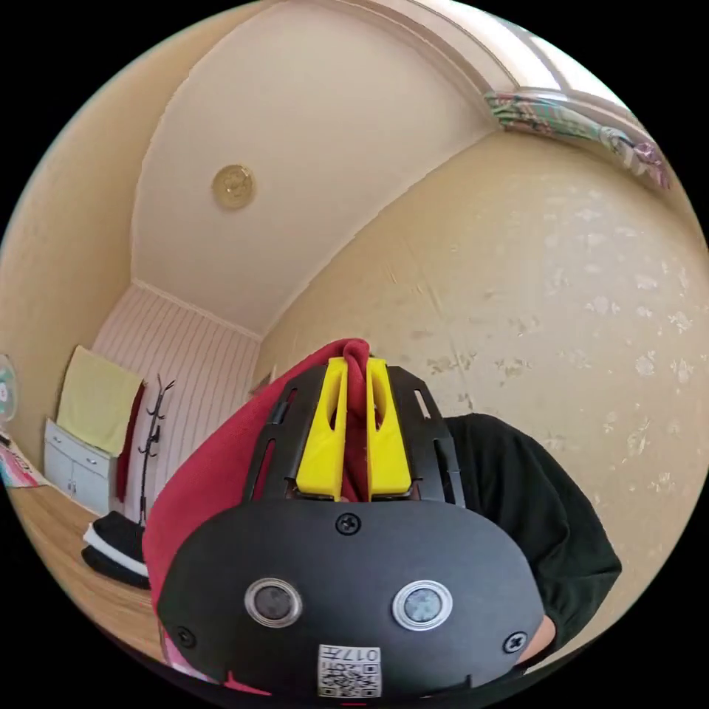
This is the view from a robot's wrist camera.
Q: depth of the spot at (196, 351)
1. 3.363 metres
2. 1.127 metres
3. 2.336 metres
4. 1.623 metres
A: 3
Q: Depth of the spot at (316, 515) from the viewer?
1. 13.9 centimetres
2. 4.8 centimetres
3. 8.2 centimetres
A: 2
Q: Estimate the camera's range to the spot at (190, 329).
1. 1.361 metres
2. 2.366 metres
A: 2
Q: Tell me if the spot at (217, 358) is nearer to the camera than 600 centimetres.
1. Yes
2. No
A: 1
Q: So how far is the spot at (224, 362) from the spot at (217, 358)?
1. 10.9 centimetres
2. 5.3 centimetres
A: 1
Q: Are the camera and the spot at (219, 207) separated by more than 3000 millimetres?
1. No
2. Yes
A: 1
